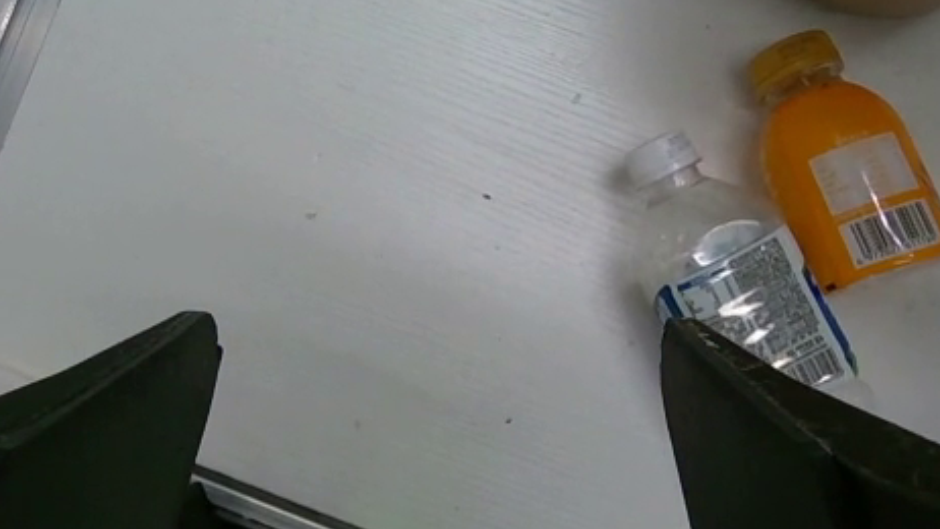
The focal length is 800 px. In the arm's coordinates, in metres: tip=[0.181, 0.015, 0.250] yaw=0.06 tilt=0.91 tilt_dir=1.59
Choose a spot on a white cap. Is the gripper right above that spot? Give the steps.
White cap: at (670, 153)
Spot straight below the gripper: (428, 290)
Gap right in the image ≈ 0.105 m
Gap up in the image ≈ 0.061 m
Image right, in the arm's axes = (cos(yaw), sin(yaw)) = (cos(0.06), sin(0.06)) = (0.998, 0.060)
Image up, in the arm's axes = (-sin(yaw), cos(yaw)) = (-0.060, 0.998)
Move = gap right × image right + gap up × image up = 0.105 × (0.998, 0.060) + 0.061 × (-0.060, 0.998) = (0.101, 0.067) m
Goal = tip + move = (0.181, 0.015) + (0.101, 0.067) = (0.282, 0.082) m
Distance to move = √(0.101² + 0.067²) = 0.121 m
Lined up (within 0.02 m)? 0.121 ≥ 0.02, so no
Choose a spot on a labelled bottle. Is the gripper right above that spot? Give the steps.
Labelled bottle: at (719, 261)
Spot straight below the gripper: (428, 290)
Gap right in the image ≈ 0.120 m
Gap up in the image ≈ 0.014 m
Image right, in the arm's axes = (cos(yaw), sin(yaw)) = (cos(0.06), sin(0.06)) = (0.998, 0.060)
Image up, in the arm's axes = (-sin(yaw), cos(yaw)) = (-0.060, 0.998)
Move = gap right × image right + gap up × image up = 0.120 × (0.998, 0.060) + 0.014 × (-0.060, 0.998) = (0.119, 0.021) m
Goal = tip + move = (0.181, 0.015) + (0.119, 0.021) = (0.300, 0.036) m
Distance to move = √(0.119² + 0.021²) = 0.121 m
Lined up (within 0.02 m)? 0.121 ≥ 0.02, so no
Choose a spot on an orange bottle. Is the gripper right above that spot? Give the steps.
Orange bottle: at (851, 186)
Spot straight below the gripper: (428, 290)
Gap right in the image ≈ 0.176 m
Gap up in the image ≈ 0.045 m
Image right, in the arm's axes = (cos(yaw), sin(yaw)) = (cos(0.06), sin(0.06)) = (0.998, 0.060)
Image up, in the arm's axes = (-sin(yaw), cos(yaw)) = (-0.060, 0.998)
Move = gap right × image right + gap up × image up = 0.176 × (0.998, 0.060) + 0.045 × (-0.060, 0.998) = (0.173, 0.055) m
Goal = tip + move = (0.181, 0.015) + (0.173, 0.055) = (0.354, 0.070) m
Distance to move = √(0.173² + 0.055²) = 0.182 m
Lined up (within 0.02 m)? 0.182 ≥ 0.02, so no
